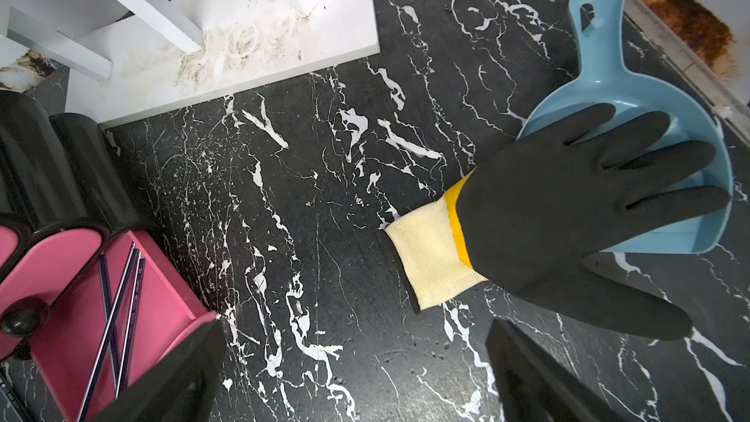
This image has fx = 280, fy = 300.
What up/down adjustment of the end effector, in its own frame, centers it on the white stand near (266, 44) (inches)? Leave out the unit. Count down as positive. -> -2.7
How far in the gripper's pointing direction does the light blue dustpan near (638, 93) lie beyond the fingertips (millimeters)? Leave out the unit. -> 165
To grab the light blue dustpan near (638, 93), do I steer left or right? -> right
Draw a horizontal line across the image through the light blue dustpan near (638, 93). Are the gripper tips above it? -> No
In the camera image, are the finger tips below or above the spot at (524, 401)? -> Above
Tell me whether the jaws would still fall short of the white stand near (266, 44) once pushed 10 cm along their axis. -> Yes
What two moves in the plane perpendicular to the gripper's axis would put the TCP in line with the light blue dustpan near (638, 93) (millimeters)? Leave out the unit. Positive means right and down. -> 221, -42
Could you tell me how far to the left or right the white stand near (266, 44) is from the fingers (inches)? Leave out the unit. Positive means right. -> -4.4
